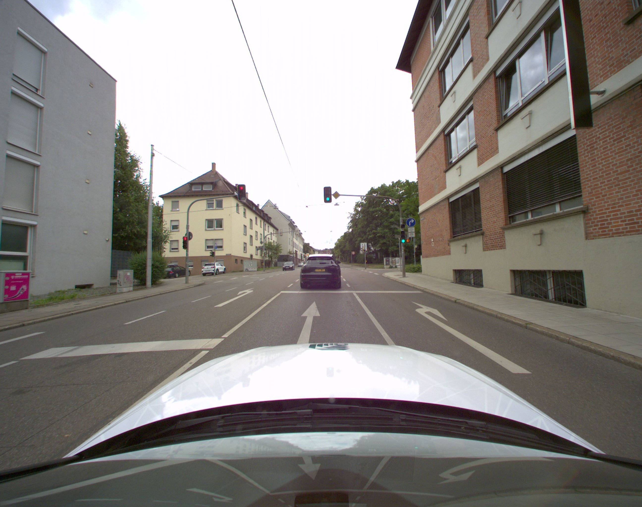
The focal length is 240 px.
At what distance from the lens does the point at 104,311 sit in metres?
8.22

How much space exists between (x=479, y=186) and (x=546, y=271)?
4276 mm

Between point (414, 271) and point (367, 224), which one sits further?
point (367, 224)

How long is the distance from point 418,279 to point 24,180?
19331 millimetres

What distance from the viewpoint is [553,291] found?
7139 mm

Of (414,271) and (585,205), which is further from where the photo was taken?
(414,271)

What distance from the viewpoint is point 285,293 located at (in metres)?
9.82

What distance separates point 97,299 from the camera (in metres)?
10.1

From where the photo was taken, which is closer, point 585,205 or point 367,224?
point 585,205

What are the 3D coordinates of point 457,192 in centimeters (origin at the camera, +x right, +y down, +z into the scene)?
(654, -288, 1187)

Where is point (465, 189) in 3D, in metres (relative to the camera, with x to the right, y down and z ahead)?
(6.50, -2.89, 11.19)

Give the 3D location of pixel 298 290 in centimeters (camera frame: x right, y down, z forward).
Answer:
(-124, 172, 1103)

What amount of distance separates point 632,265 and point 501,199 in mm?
4327

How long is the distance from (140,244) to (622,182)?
2221 cm

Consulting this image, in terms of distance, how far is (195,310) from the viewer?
736 centimetres

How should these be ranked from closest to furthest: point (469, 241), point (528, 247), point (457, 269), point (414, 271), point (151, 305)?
1. point (528, 247)
2. point (151, 305)
3. point (469, 241)
4. point (457, 269)
5. point (414, 271)

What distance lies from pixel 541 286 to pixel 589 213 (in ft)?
8.09

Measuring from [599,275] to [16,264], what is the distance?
66.6 ft

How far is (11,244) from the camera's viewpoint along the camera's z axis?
33.2ft

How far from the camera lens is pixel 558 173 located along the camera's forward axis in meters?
6.77

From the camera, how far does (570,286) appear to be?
653cm

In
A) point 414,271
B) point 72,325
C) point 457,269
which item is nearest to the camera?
point 72,325

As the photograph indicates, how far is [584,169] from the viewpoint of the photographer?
5.97 metres
